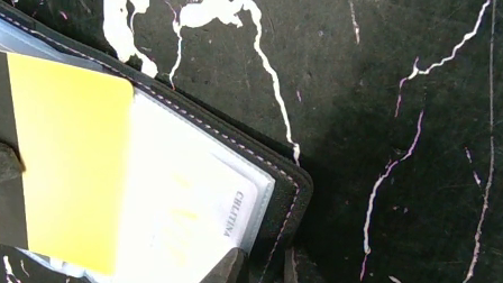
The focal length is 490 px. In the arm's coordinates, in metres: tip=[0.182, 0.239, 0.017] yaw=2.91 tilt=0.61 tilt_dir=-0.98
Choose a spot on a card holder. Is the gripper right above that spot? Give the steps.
Card holder: pixel (290, 198)
Spot straight below the gripper: (265, 256)
Error right in the image ≈ 0.008 m
Error up in the image ≈ 0.021 m
Image right, in the arm's axes = (cos(yaw), sin(yaw)) = (cos(2.91), sin(2.91)) = (-0.973, 0.230)
Image up, in the arm's axes = (-sin(yaw), cos(yaw)) = (-0.230, -0.973)
Move = error right × image right + error up × image up = 0.008 × (-0.973, 0.230) + 0.021 × (-0.230, -0.973) = (-0.013, -0.019) m
Target = tip + move = (0.182, 0.239) + (-0.013, -0.019) = (0.169, 0.220) m
Distance to move = √((-0.013)² + (-0.019)²) = 0.023 m
Lined up (within 0.02 m)? 0.023 ≥ 0.02, so no
